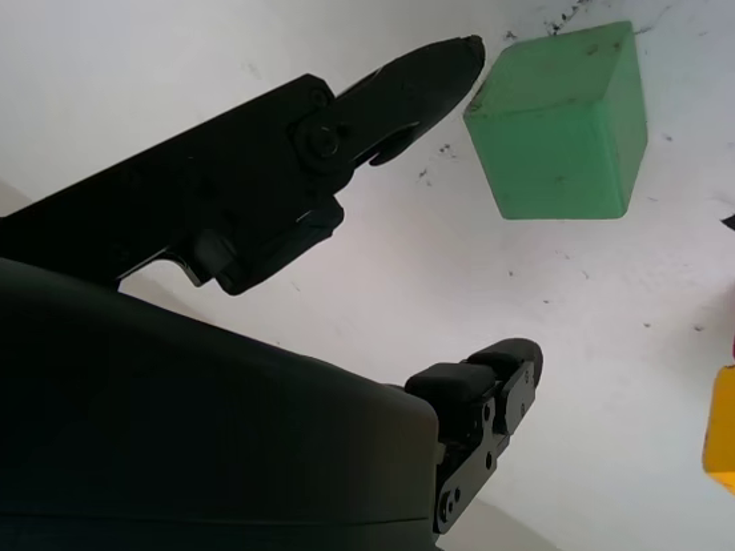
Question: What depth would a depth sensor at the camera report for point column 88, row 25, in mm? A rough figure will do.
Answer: That's 342 millimeters.

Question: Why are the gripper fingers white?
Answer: They aren't, they're black

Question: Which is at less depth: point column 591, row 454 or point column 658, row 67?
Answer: The nearer one is point column 658, row 67.

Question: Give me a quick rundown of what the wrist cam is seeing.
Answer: A black two-finger gripper reaches in from the left over a pale, scuffed surface, with its jaws open. A green block sits near the tip of the upper finger. At the right edge there's part of a yellow-orange object, plus small bits of something dark and something reddish.

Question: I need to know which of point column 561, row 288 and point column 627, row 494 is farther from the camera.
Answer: Point column 627, row 494 is further away.

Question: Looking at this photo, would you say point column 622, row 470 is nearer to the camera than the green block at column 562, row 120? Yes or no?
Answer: no

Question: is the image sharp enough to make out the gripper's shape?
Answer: Yes, though a bit soft

